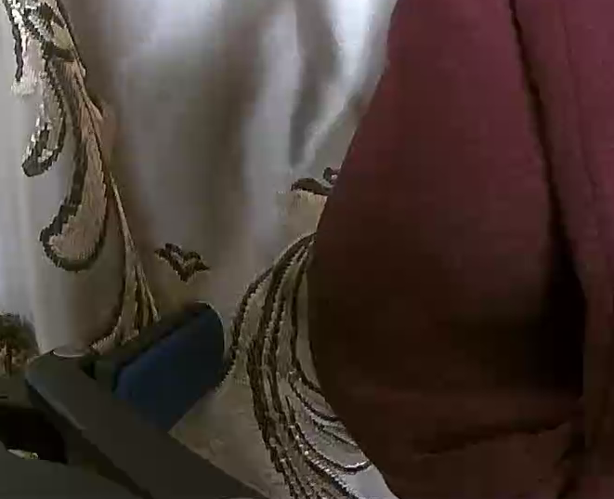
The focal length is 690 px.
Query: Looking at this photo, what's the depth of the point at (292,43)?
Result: 0.178 meters or so.
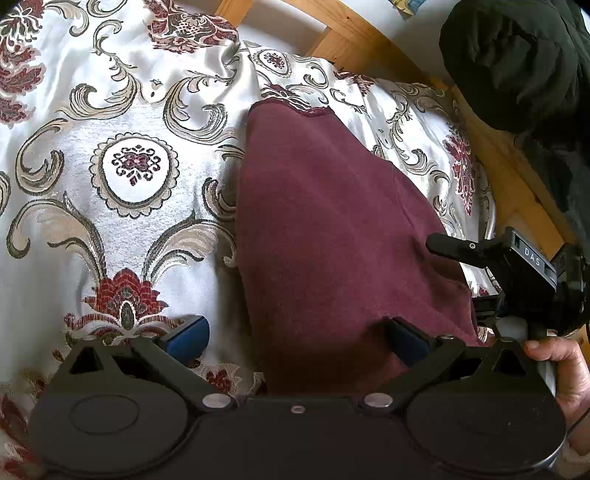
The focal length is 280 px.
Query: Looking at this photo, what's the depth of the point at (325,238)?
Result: 0.164 meters or so.
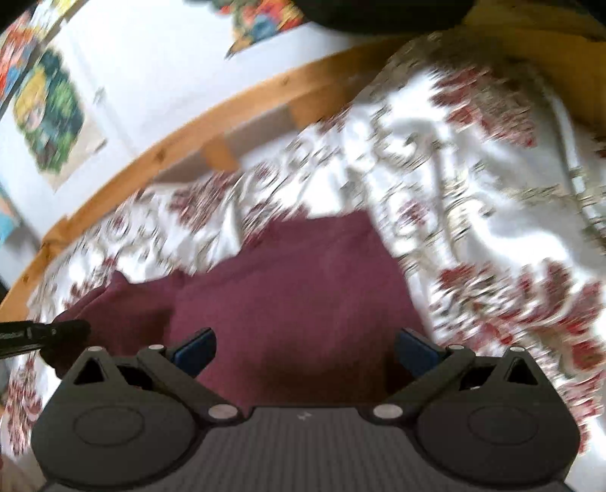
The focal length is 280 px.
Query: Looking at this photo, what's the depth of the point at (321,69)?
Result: 0.431 meters or so.
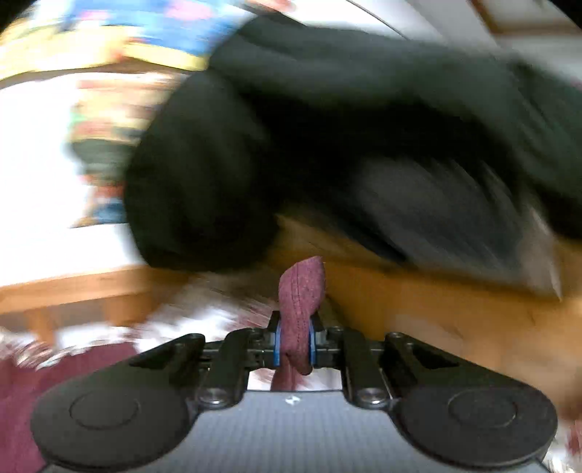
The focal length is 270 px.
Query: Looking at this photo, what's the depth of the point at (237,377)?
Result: 0.064 meters or so.
